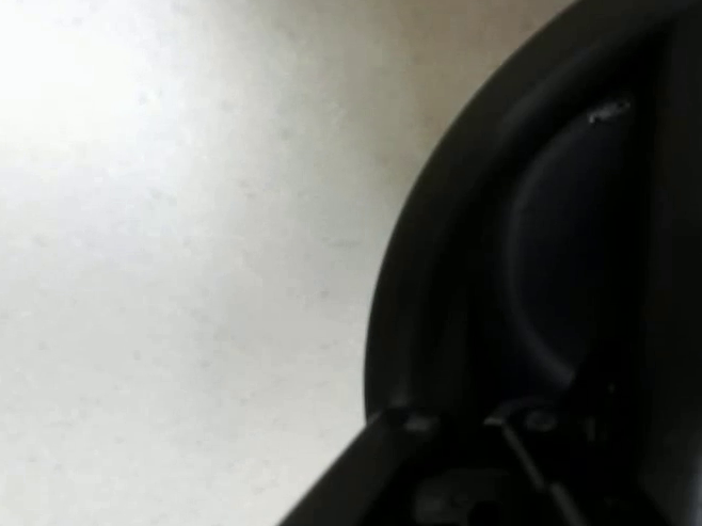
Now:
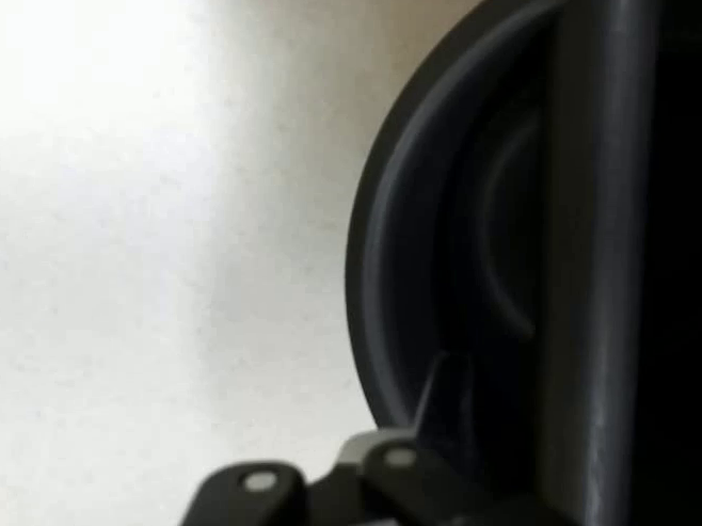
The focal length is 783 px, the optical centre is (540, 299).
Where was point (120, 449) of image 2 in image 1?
[125, 493]
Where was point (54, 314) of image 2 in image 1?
[43, 349]
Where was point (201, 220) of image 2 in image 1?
[200, 241]
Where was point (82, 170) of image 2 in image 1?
[63, 188]
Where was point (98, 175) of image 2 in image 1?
[82, 194]
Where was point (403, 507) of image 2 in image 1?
on the gripper
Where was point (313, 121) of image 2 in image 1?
[322, 124]
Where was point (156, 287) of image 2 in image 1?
[154, 317]
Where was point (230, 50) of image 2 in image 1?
[224, 45]
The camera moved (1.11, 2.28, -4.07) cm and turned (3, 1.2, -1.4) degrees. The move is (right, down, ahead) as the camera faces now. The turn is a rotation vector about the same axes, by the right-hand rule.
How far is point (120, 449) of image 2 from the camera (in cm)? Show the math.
Match in image 1: (125, 493)
Lens distortion: small
With the camera's turn undone = (125, 493) rotated by (-3, -1.2, 1.4) degrees = (92, 529)
Disparity in y = 529 - 449 = 80 px
Pixels from centre = 529 - 299 = 230 px
Depth = (focal length * move down - pixels from centre * move ahead) / disparity = (783 * 2.28 - 230 * (-4.07)) / 80 = (1785.24 - (-936.1)) / 80 = 2721.34 / 80 = 34.0 cm
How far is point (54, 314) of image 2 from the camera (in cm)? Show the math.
Match in image 1: (43, 349)
Lens distortion: small
With the camera's turn undone = (43, 349) rotated by (-3, -1.2, 1.4) degrees = (16, 379)
Disparity in y = 379 - 314 = 65 px
Pixels from centre = 379 - 299 = 80 px
Depth = (focal length * move down - pixels from centre * move ahead) / disparity = (783 * 2.28 - 80 * (-4.07)) / 65 = (1785.24 - (-325.6)) / 65 = 2110.84 / 65 = 32.5 cm
